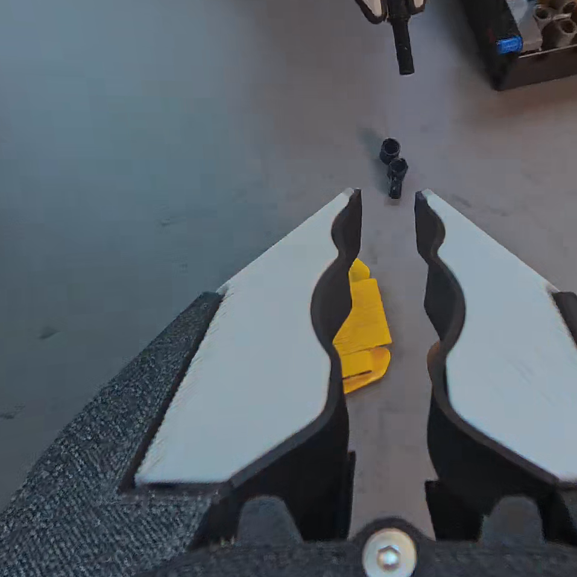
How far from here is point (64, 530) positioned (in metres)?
0.07

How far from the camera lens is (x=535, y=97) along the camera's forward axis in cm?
18.5

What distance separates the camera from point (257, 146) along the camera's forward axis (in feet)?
0.63

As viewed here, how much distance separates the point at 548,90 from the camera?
0.18m

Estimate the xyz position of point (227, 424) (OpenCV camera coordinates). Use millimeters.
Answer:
(-7, 19, 75)

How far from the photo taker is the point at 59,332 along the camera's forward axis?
18.7 centimetres

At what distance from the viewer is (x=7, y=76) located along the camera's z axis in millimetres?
204

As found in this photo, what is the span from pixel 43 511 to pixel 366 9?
141mm

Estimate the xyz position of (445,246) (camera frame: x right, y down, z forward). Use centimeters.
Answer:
(3.5, -1.0, 10.2)

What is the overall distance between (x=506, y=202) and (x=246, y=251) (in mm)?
103

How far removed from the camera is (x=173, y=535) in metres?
0.06

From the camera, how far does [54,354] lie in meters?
0.19

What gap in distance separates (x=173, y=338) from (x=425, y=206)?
0.223 ft
